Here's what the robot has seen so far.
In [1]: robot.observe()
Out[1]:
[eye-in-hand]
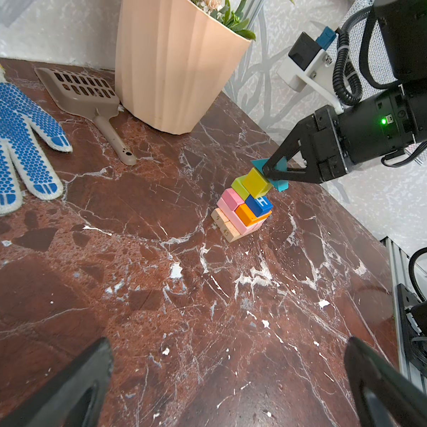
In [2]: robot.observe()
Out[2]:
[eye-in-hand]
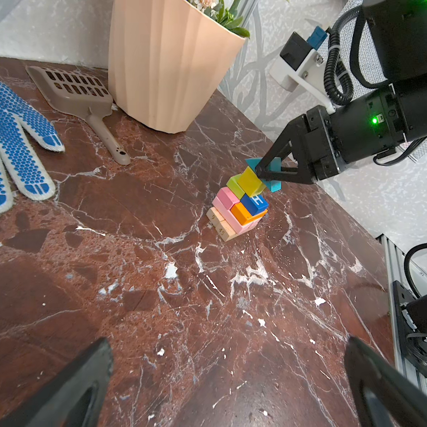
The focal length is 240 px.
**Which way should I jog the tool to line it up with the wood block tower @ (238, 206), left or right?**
Right, as far as I can tell.

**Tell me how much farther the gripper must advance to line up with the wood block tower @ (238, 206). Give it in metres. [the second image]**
0.243m from the fingertips.

